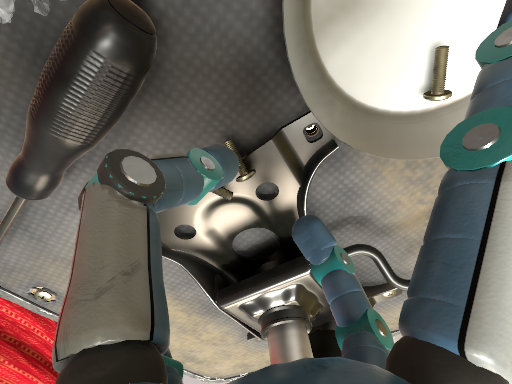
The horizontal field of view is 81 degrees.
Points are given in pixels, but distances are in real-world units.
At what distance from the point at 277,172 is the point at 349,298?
92 mm

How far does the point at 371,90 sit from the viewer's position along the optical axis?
0.523ft

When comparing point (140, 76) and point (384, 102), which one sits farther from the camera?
point (384, 102)

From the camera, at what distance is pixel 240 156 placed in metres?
0.173

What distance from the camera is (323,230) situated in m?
0.127

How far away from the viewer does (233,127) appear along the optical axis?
0.171 meters

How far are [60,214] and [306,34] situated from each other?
7.47 inches

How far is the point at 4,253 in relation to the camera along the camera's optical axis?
22.1cm

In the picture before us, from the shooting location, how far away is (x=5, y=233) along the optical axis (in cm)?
18.4

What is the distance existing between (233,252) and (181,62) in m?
0.141

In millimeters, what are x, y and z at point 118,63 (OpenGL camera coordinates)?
(-54, 50, -116)

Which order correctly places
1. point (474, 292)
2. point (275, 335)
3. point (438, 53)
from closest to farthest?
point (474, 292), point (438, 53), point (275, 335)

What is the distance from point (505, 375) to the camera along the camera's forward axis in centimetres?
3.9

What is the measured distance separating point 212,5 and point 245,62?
0.093 ft

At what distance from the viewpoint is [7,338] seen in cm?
73.8

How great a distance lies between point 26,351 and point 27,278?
29.31 inches

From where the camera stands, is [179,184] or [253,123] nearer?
[179,184]

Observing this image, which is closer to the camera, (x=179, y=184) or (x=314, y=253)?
(x=179, y=184)

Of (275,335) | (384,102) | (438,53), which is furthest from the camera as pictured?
(275,335)

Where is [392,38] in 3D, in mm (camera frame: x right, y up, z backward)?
(66, 74, -144)

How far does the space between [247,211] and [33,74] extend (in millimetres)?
139

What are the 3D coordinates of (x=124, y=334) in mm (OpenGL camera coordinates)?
(-20, -21, -44)

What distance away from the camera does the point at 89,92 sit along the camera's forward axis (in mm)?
120
